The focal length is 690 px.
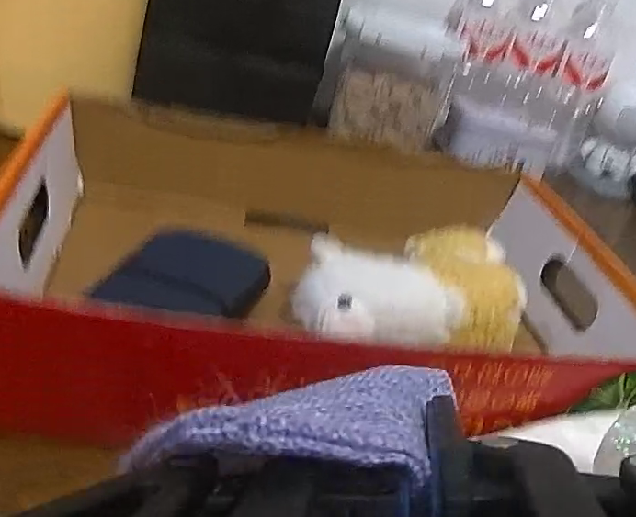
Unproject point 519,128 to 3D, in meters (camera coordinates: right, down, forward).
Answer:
(0.198, -0.130, 0.652)

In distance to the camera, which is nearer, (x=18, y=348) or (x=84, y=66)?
(x=18, y=348)

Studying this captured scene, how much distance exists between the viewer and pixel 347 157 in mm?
456

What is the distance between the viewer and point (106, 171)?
436 millimetres

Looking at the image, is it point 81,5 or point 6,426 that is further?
point 81,5

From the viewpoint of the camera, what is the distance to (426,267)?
0.35m

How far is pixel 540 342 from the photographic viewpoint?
1.349 feet

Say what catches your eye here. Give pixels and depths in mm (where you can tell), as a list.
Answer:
- dark blue pouch [182,276]: 335 mm
- red open box [260,373]: 248 mm
- plush toy [398,295]: 333 mm
- purple knitted cloth [315,419]

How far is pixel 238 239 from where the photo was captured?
44.4 cm

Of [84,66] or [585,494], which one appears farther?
[84,66]

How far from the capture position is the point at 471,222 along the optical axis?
0.50m

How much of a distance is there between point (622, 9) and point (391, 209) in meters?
0.46

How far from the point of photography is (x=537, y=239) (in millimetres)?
445

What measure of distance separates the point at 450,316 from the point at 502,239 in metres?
0.17

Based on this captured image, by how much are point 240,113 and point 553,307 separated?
367 millimetres

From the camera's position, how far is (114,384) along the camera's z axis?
0.24 meters

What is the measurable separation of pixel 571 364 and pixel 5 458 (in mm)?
234

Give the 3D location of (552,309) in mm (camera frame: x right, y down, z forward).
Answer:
(145, 32, 409)
